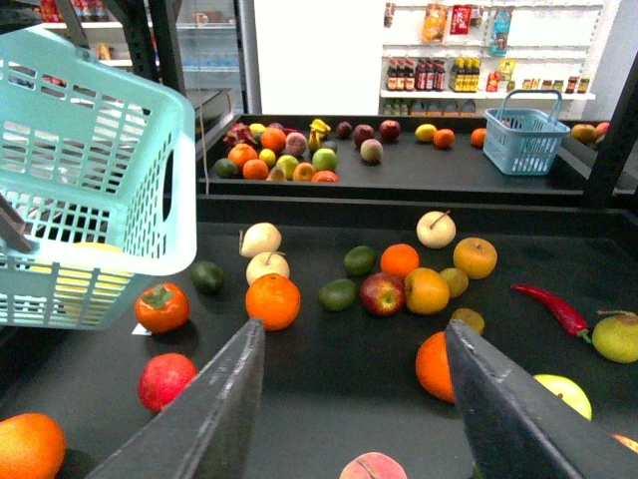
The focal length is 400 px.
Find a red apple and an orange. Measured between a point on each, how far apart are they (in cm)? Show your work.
Red apple: pixel (382, 291), depth ≈ 71.3 cm
Orange: pixel (273, 298), depth ≈ 67.0 cm
Offset across the image ≈ 19.0 cm
Depth offset = 71.3 - 67.0 = 4.3 cm
Distance = √(offset across the image² + depth offset²) = √(19.0² + 4.3²) = 19.5 cm
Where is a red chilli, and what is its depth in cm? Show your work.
Pixel: (568, 316)
Opposite edges: (525, 284), (587, 334)
Apparent size = √((587 - 525)² + (334 - 284)²) = 80 px
Real size ≈ 14.1 cm
Distance = focal length · real size / apparent size = 400 · 14.1 / 80 = 70.5 cm
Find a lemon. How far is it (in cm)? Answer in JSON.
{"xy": [426, 130], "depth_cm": 158.7}
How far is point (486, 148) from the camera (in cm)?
146.0
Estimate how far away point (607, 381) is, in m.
0.604
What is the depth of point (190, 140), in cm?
44.2
